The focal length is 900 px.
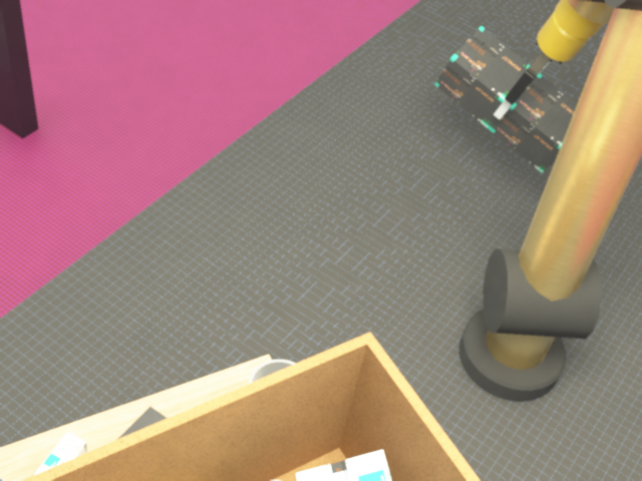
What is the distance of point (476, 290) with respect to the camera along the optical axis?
130.0 centimetres

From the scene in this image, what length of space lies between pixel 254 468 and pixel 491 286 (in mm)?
370

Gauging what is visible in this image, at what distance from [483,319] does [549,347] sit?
101 mm

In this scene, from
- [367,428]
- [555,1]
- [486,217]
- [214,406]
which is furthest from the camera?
[555,1]

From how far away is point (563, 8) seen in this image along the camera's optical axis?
3.616ft

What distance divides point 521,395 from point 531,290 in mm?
172

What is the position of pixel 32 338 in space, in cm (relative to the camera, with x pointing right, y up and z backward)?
(-36.9, -12.5, -115.5)

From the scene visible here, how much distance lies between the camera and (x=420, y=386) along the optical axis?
1177 millimetres

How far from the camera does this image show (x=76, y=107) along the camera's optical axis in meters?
2.85

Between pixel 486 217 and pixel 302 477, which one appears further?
pixel 486 217

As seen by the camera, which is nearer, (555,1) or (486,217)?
(486,217)

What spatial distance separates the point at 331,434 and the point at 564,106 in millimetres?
566

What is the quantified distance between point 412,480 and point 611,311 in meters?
0.51

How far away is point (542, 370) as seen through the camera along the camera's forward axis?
117.4 centimetres

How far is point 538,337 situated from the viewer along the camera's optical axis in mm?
1118

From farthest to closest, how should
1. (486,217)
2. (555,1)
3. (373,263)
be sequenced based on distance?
1. (555,1)
2. (486,217)
3. (373,263)

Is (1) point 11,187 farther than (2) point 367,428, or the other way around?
(1) point 11,187

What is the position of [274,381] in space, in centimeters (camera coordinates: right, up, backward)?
(-4.6, -13.9, -89.3)

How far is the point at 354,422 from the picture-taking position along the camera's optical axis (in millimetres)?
1032

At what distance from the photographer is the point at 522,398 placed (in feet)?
3.83

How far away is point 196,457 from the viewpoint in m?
0.91

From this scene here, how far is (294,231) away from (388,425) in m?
0.45

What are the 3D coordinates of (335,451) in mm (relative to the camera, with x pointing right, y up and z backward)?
(18, -256, -1093)
